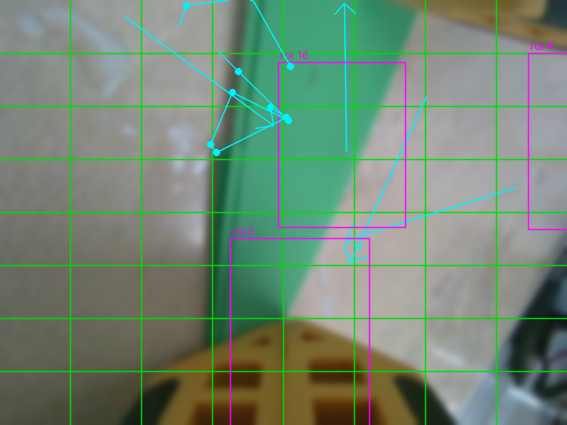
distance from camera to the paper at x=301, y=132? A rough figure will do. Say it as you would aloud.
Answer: Eighty-one millimetres
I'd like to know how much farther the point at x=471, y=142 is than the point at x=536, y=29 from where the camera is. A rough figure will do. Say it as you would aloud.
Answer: Seventy-nine millimetres
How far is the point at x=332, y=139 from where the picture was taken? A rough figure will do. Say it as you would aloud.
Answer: Eighty-eight millimetres
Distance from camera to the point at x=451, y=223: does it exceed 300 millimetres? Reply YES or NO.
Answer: NO
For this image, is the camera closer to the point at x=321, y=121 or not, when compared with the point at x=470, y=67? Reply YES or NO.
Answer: YES
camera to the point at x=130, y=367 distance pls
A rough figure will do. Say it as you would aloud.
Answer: Sixty-nine millimetres
